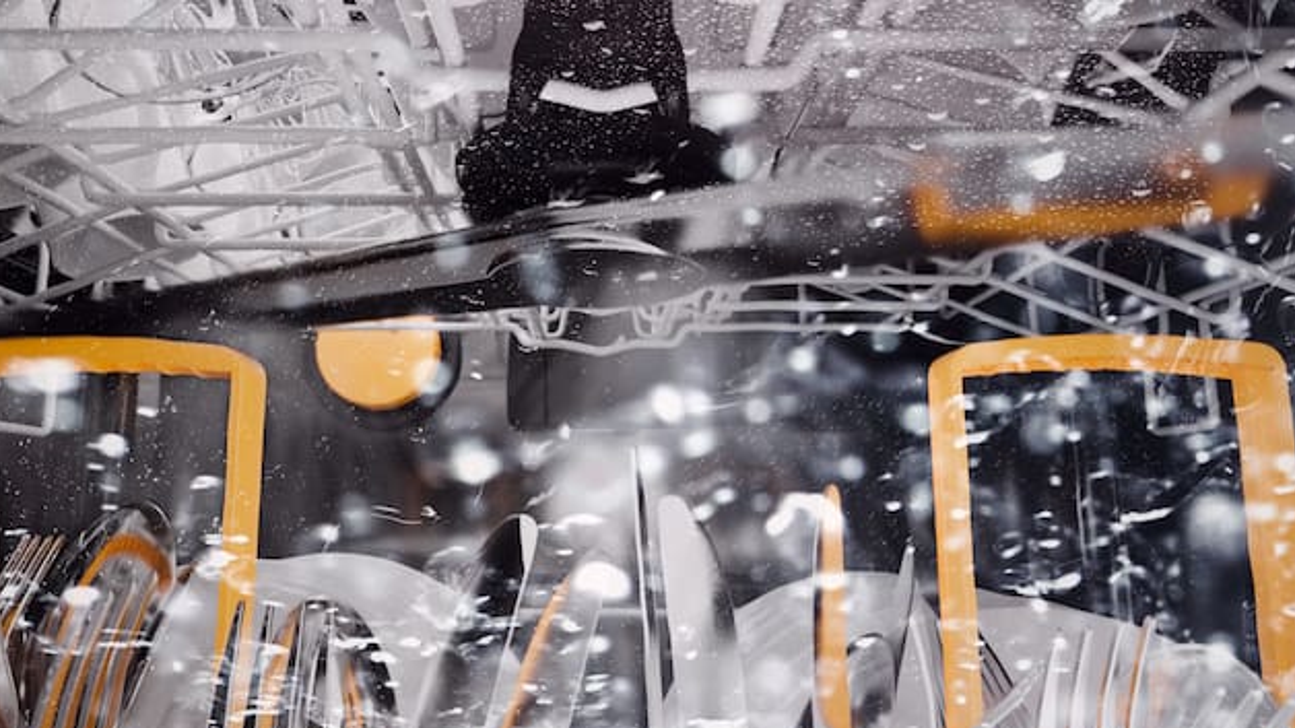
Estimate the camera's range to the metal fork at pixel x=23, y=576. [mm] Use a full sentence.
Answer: The range from the camera to the metal fork at pixel x=23, y=576 is 359 mm.
